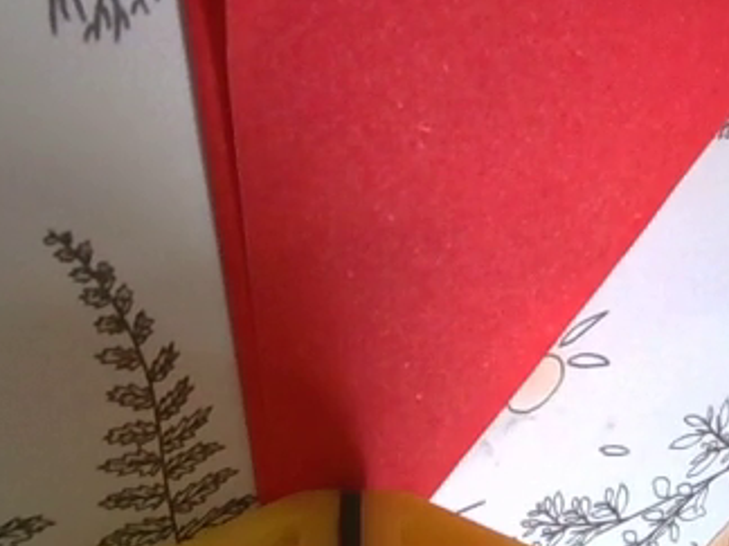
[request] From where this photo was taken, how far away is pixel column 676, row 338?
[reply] About 11.5 cm.
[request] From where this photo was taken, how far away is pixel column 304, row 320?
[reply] About 8.2 cm.
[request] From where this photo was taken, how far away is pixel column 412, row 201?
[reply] About 8.2 cm.
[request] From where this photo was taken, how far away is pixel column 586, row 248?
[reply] About 9.8 cm.
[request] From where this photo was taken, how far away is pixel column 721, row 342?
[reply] About 12.1 cm.
